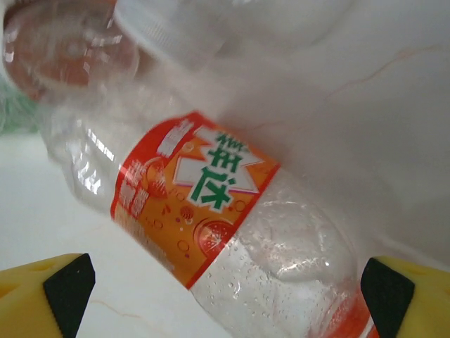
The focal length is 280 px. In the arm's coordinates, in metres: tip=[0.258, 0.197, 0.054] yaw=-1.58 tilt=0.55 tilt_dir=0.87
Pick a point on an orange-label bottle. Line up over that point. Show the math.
Orange-label bottle: at (191, 181)
Spot straight below the gripper: (227, 267)
Error right in the image: about -0.013 m
Error up in the image: about 0.029 m
Image right, in the arm's axes = (cos(yaw), sin(yaw)) = (cos(-1.58), sin(-1.58)) = (-0.009, -1.000)
Image up, in the arm's axes = (-sin(yaw), cos(yaw)) = (1.000, -0.009)
Move = error right * image right + error up * image up = -0.013 * (-0.009, -1.000) + 0.029 * (1.000, -0.009) = (0.029, 0.013) m
Target = tip + move = (0.258, 0.197) + (0.029, 0.013) = (0.287, 0.210) m
Distance to move = sqrt(0.029^2 + 0.013^2) = 0.032 m
Lined up already (within 0.02 m)? 0.032 >= 0.02, so no
